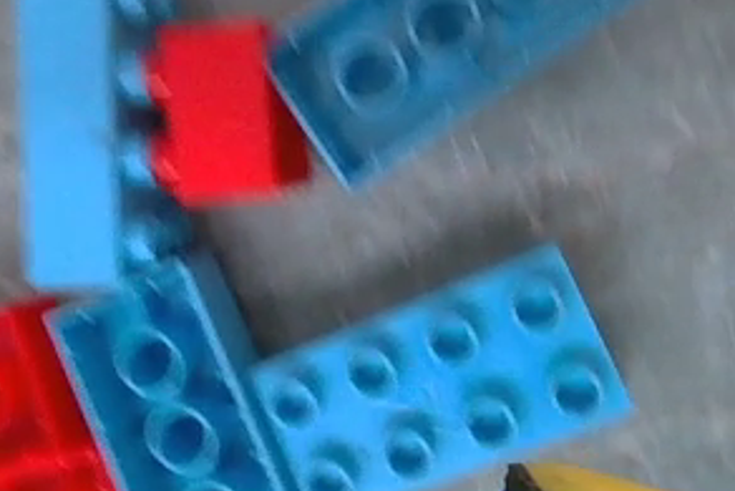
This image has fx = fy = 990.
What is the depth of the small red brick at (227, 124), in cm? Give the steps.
Real span ≈ 3.2 cm
Opposite edges: (215, 21), (236, 199)
Span in pixels = √((236 − 215)² + (199 − 21)²) = 179 px
Distance = focal length × real span ÷ span in pixels = 990 × 3.2 ÷ 179 = 17.7 cm
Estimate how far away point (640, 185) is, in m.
0.188
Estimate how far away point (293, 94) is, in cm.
18.1
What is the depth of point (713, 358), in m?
0.185
